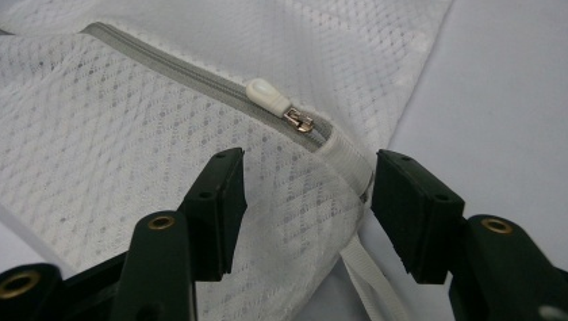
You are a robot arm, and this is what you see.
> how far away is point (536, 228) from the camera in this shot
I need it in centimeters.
12.0 cm.
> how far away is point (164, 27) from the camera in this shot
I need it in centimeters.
19.2 cm.
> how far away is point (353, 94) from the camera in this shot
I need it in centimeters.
15.7 cm.
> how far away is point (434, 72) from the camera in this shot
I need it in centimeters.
16.6 cm.
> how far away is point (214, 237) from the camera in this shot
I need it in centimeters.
7.1 cm.
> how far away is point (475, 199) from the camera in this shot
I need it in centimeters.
12.6 cm.
